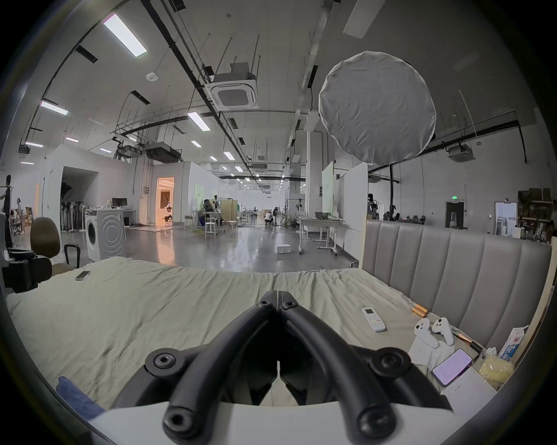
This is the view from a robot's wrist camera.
Operator: Which has the lower depth value, the point at <223, 325> or the point at <263, 263>?
Robot: point at <223, 325>
Operator: Check: the point at <221, 151> nearer than 6 meters to camera? Answer yes or no.
Robot: no
Operator: Is the distance from the camera to the point at <317, 248> smaller than the distance from the camera to the point at <267, 130>? Answer yes or no.
Robot: yes
Operator: At what distance from the camera does the point at <323, 104> appear? [metres] Number only.
Robot: 0.96
Operator: Measure the point at <267, 130> to the point at <419, 183>, straight line. [metres] Number only.
Robot: 7.62
